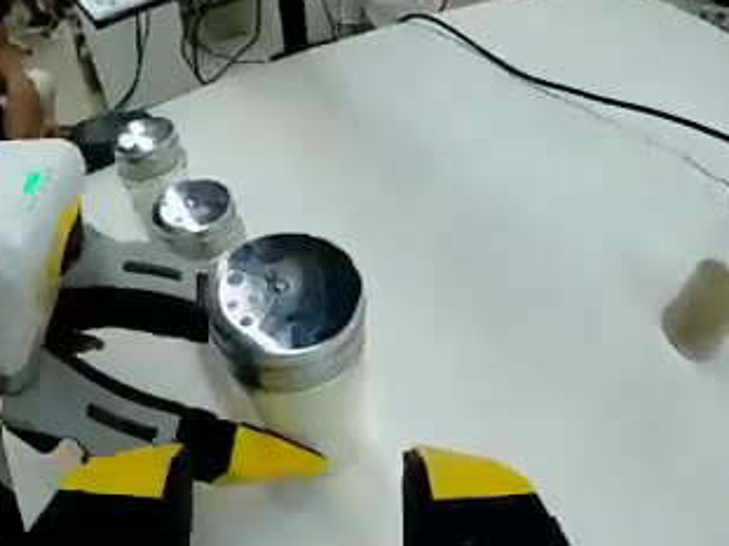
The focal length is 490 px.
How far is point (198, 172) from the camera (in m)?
0.42
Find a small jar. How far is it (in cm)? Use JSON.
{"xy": [695, 324], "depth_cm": 22.5}
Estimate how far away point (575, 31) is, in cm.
58.7
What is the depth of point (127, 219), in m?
0.39
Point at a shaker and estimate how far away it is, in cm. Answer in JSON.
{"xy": [284, 296], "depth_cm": 15.7}
